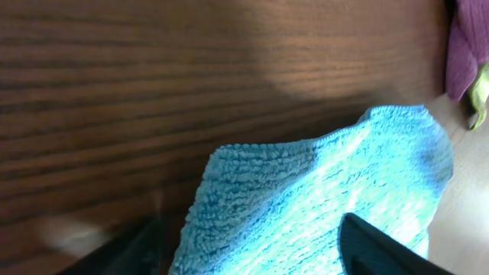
What forward advance puts the fingertips level with the fuzzy blue cloth seen at <279, 190>, in inches?
=> 0.8 in
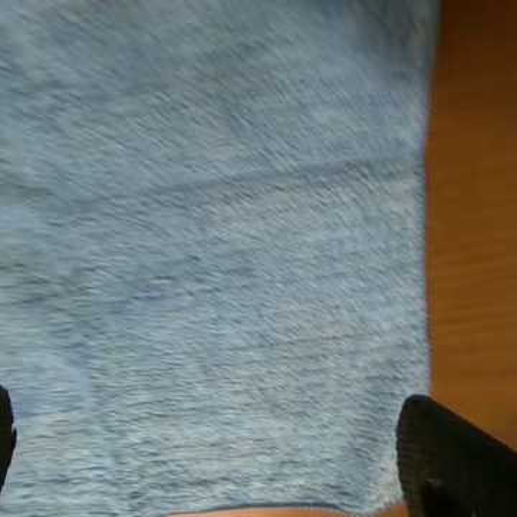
What forward advance puts the fingertips level with the cloth seen at <86, 188>?
[a] 4.2 in
[b] 5.9 in
=> [a] 4.2 in
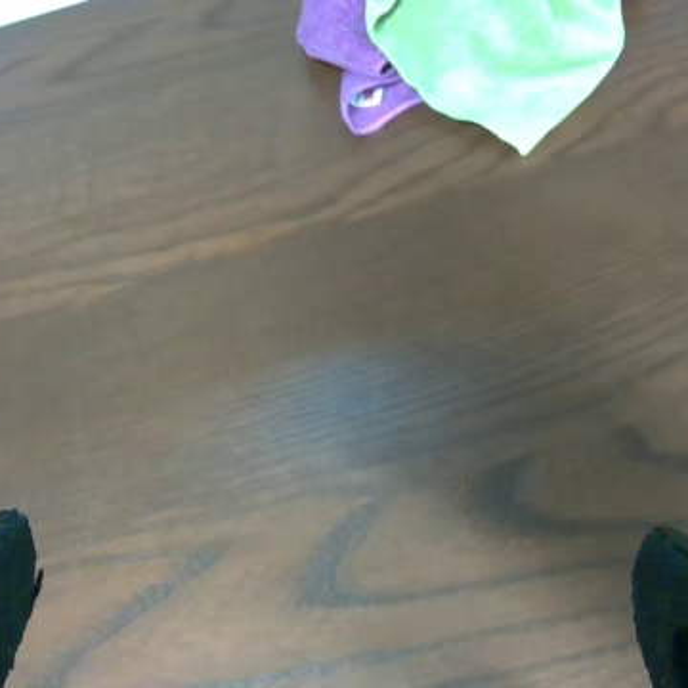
What forward advance puts the fingertips level with the cloth seen at <503, 60>?
[a] 5.0 in
[b] 15.3 in
[c] 2.9 in
[d] 8.8 in
=> [b] 15.3 in
